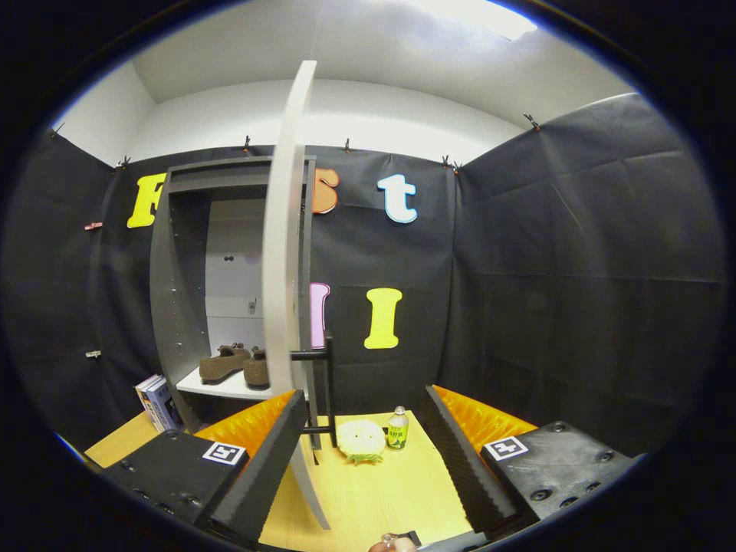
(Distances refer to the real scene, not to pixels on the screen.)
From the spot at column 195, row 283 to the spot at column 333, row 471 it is 763 millimetres.
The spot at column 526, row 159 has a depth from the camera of 723 millimetres.
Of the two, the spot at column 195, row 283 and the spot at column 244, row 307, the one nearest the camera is the spot at column 195, row 283.
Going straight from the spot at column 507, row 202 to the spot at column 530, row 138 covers 338 millimetres.
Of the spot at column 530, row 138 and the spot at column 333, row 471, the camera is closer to the spot at column 333, row 471.
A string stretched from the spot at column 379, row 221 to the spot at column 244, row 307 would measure 678 millimetres.
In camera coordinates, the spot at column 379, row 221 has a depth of 1066 millimetres.
